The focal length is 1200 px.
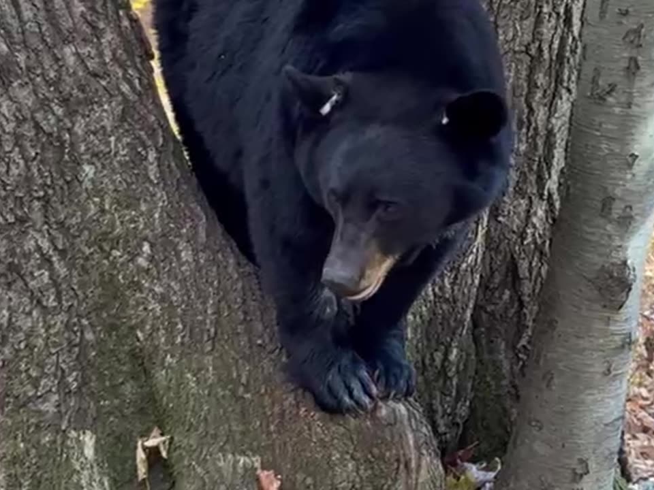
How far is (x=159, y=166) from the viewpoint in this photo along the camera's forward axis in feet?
11.2

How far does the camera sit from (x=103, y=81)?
3303 millimetres

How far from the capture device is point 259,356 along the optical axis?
3373 millimetres

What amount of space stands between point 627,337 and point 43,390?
5.90 ft

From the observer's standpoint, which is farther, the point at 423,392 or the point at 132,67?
the point at 423,392

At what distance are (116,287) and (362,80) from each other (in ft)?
2.98

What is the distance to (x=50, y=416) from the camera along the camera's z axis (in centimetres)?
330

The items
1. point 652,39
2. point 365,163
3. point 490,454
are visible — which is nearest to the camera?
point 365,163

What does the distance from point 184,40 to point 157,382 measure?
1.33 meters

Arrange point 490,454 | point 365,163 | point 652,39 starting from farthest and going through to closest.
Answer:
1. point 490,454
2. point 652,39
3. point 365,163

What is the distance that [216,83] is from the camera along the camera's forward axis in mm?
3844

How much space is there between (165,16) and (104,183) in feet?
3.65

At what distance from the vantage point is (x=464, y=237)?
3553 millimetres

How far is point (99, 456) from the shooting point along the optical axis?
11.1 ft

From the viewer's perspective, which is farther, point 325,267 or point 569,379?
point 569,379

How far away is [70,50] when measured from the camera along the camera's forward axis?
326 cm

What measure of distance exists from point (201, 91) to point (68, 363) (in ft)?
3.61

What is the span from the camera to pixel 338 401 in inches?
131

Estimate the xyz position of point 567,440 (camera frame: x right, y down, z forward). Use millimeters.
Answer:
(777, 632, 3885)

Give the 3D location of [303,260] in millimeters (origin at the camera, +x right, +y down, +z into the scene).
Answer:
(-64, 42, 3259)

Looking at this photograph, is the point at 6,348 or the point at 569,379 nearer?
the point at 6,348

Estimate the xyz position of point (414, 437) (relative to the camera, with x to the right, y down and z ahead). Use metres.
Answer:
(0.25, 0.55, 3.42)

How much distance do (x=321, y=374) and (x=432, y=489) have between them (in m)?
0.48
